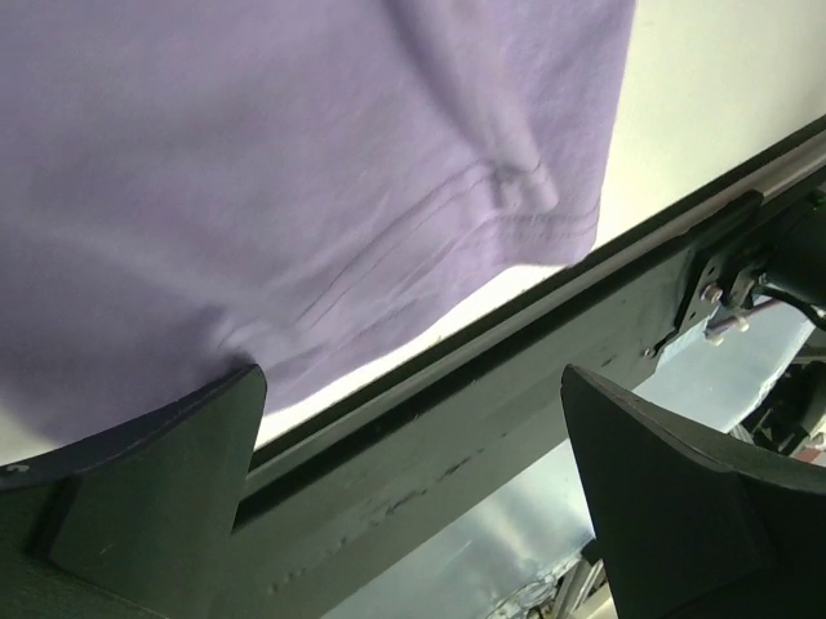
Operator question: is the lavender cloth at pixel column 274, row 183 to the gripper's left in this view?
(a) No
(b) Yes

b

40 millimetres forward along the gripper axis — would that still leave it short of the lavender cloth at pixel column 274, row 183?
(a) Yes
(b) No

b

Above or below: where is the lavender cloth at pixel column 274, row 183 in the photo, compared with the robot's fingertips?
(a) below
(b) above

b

